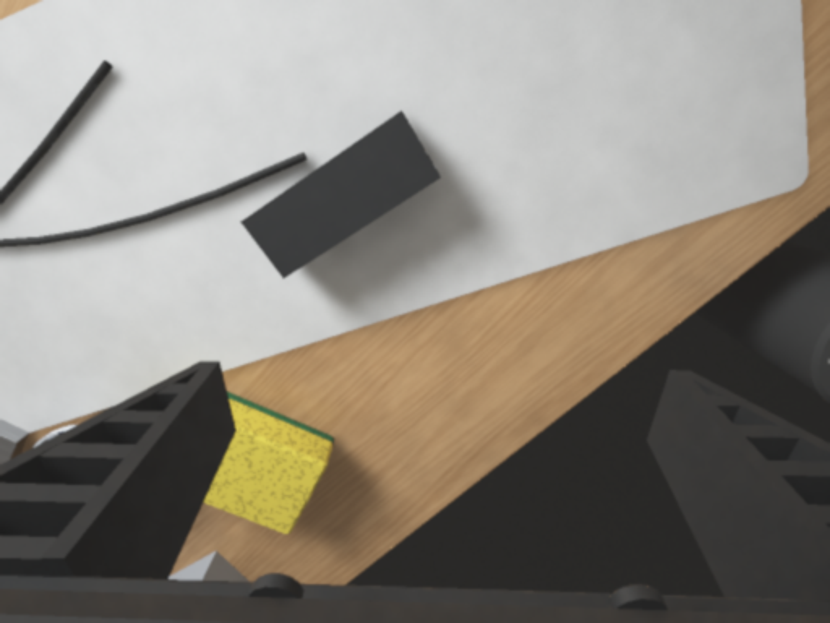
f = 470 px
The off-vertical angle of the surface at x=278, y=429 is 1 deg.
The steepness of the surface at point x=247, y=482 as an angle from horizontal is 0 deg.
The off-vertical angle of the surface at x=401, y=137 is 90 deg.
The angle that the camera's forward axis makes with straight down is 21 deg.
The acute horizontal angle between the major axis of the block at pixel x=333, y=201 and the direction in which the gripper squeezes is 33 deg.
